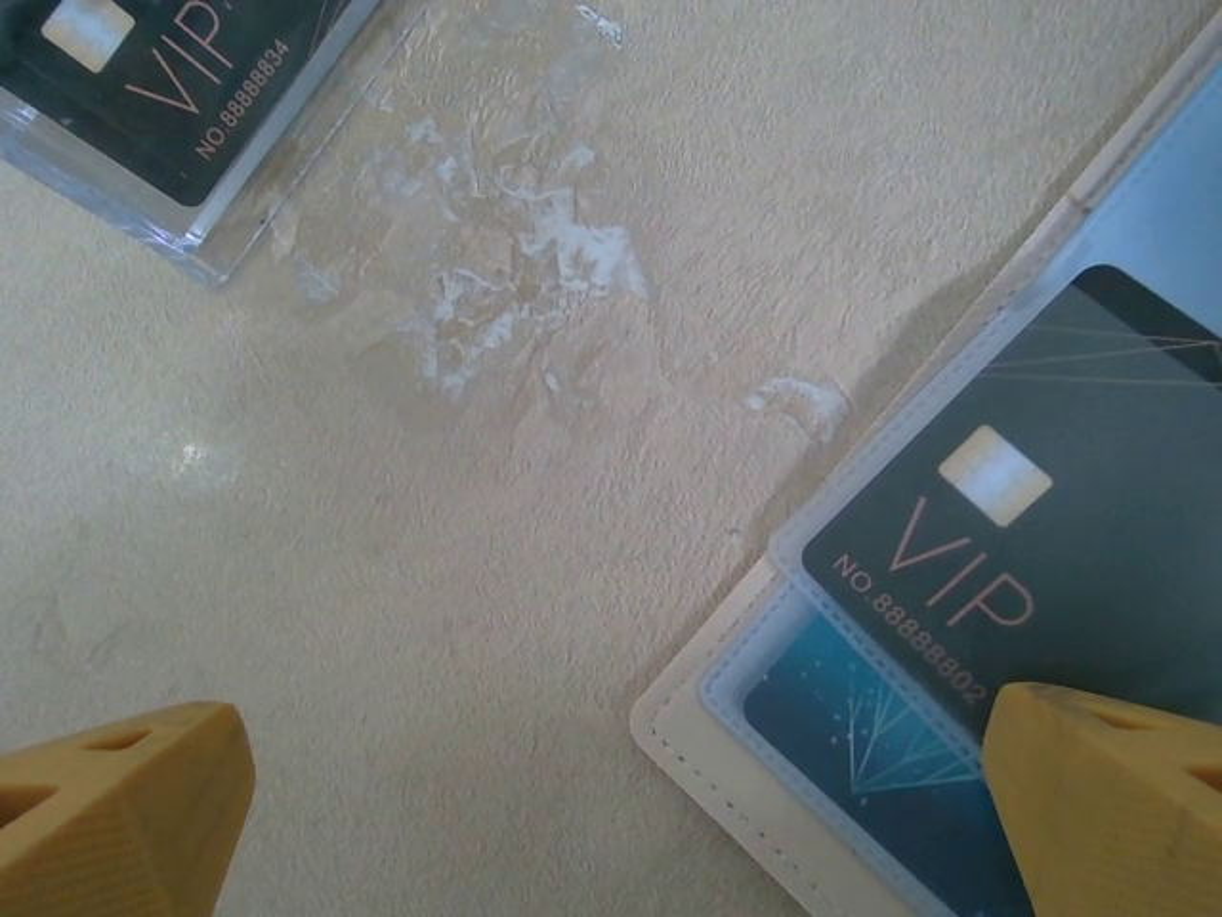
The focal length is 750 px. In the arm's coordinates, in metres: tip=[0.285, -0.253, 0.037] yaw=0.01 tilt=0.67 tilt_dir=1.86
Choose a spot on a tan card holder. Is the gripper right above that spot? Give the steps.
Tan card holder: pixel (669, 734)
Where the gripper would land: (637, 703)
Offset right in the image: about 0.005 m
Offset up in the image: about -0.005 m
Image right, in the arm's axes = (cos(yaw), sin(yaw)) = (cos(0.01), sin(0.01)) = (1.000, 0.010)
Image up, in the arm's axes = (-sin(yaw), cos(yaw)) = (-0.010, 1.000)
Move = offset right * image right + offset up * image up = 0.005 * (1.000, 0.010) + (-0.005) * (-0.010, 1.000) = (0.005, -0.005) m
Target = tip + move = (0.285, -0.253) + (0.005, -0.005) = (0.290, -0.258) m
Distance to move = sqrt(0.005^2 + (-0.005)^2) = 0.007 m
Lined up (within 0.02 m)? 0.007 < 0.02, so yes
